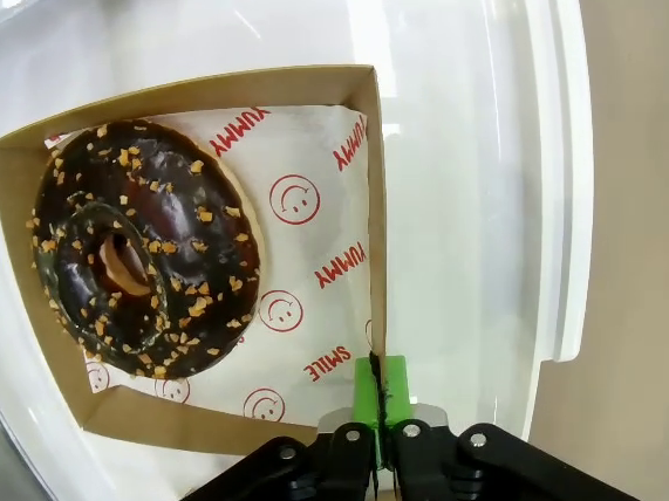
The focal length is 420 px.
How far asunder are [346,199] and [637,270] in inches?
5.37

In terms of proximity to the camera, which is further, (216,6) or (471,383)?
(471,383)

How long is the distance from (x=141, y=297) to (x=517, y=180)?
140 mm

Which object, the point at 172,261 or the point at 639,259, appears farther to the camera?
the point at 639,259

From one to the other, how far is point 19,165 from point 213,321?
0.11 metres

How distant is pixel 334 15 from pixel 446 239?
8.7cm

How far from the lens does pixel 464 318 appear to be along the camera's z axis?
16.1 centimetres

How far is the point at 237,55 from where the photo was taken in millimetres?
129

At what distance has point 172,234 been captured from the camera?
120mm

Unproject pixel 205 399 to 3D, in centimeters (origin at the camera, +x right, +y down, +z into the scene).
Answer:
(-5.9, 6.7, 17.8)

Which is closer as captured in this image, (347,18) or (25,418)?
(347,18)

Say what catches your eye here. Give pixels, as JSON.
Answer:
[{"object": "brown paper box", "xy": [375, 196]}]

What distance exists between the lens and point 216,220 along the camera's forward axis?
0.12 metres

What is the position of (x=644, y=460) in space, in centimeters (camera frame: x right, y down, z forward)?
(20.2, 13.6, 19.8)

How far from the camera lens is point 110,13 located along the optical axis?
0.407ft

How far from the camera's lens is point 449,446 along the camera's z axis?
102 mm

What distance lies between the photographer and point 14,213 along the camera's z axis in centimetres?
13.9

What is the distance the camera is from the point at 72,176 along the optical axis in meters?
0.12
